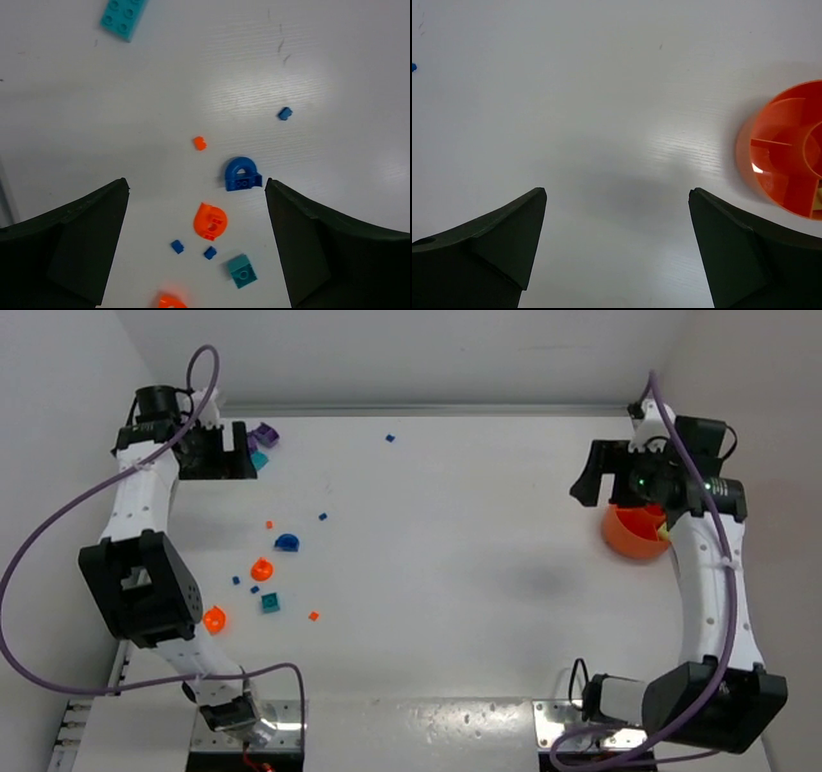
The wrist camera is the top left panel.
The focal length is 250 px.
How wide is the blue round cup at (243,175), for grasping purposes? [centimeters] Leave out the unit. 4.6
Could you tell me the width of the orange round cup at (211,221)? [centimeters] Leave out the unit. 4.7
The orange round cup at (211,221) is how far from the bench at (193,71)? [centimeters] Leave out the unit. 19.3
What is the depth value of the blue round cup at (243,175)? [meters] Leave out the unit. 0.325
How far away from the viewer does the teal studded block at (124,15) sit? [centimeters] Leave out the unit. 26.0
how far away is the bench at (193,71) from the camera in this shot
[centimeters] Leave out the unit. 30.0
